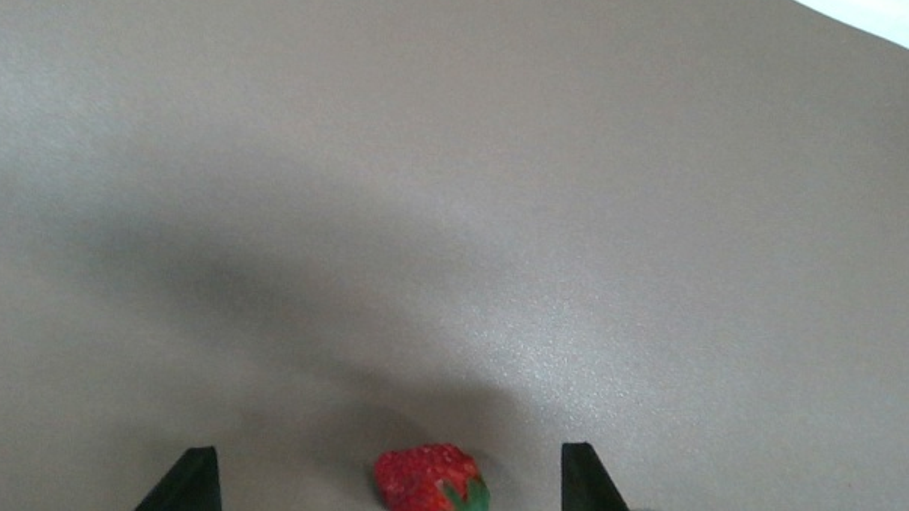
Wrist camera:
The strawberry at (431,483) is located 1.6 cm from the end effector's fingertips.
